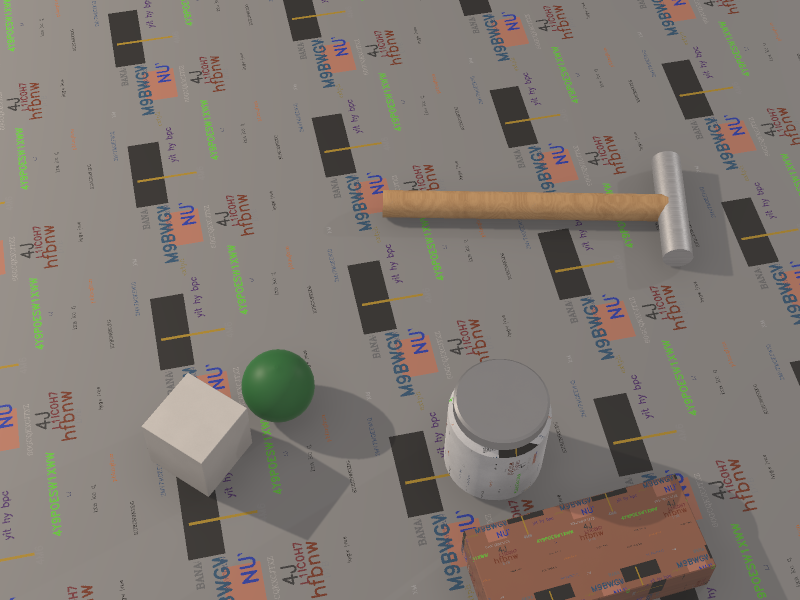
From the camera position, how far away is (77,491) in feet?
3.71

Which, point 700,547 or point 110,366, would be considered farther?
point 110,366

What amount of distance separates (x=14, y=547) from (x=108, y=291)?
0.24 m

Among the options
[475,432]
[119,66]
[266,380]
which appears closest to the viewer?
[475,432]

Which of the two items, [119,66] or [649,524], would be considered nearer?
[649,524]

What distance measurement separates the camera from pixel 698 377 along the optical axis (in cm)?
119.8

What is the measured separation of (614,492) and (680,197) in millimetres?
309

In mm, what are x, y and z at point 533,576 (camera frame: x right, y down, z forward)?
(99, 206, 1057)

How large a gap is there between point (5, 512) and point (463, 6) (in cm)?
67.3

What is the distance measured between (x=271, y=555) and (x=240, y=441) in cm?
9.4

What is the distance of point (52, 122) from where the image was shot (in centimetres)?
133.9

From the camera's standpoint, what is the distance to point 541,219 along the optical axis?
1276 millimetres

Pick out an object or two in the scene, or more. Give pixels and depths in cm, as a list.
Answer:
- cube (197, 434): 109.4 cm
- box (593, 548): 107.0 cm

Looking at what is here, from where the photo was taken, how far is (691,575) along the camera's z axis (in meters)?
1.07

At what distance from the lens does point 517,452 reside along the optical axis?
1.06 metres

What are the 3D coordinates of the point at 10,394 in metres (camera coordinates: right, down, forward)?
(-0.322, 0.078, 1.177)

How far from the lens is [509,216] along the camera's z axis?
1.27m

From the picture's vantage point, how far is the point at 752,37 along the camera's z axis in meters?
1.42
